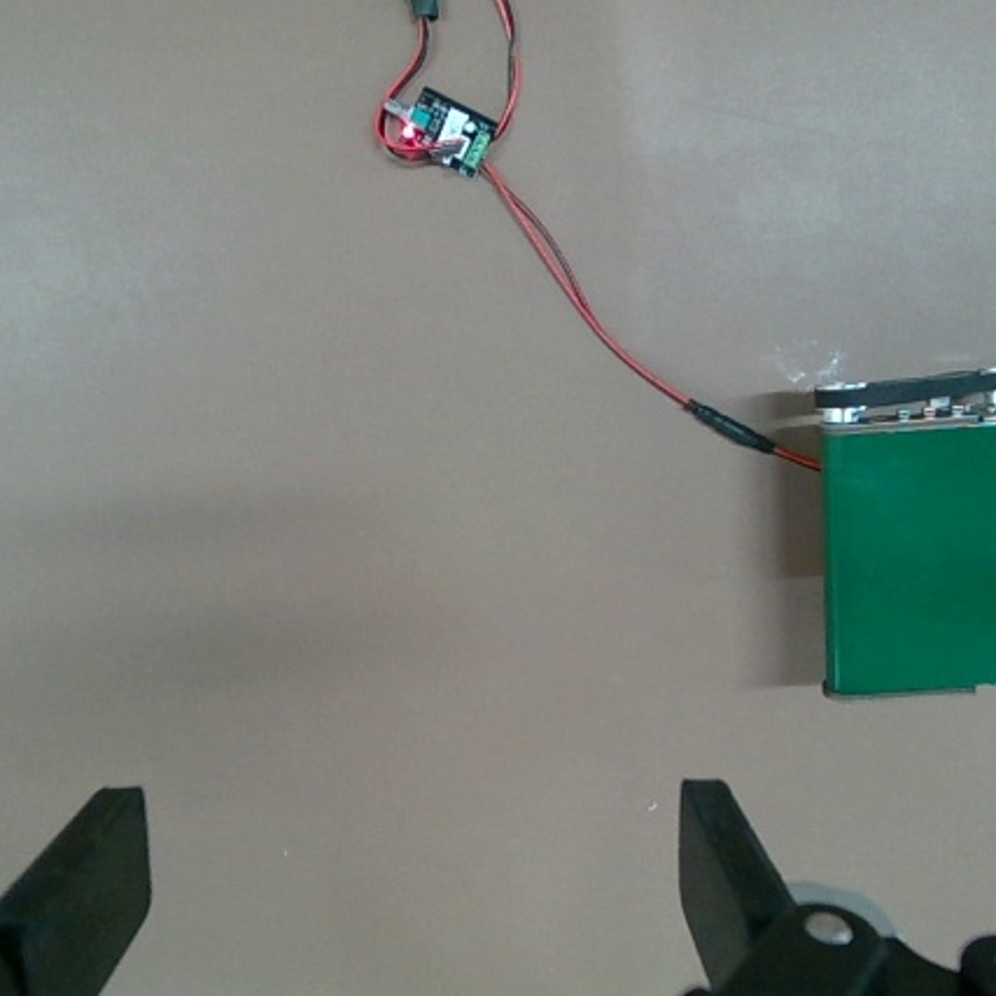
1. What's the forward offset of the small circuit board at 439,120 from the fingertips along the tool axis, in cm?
38.3 centimetres more.
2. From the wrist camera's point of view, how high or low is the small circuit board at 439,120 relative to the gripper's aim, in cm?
Move 22.9 centimetres up.
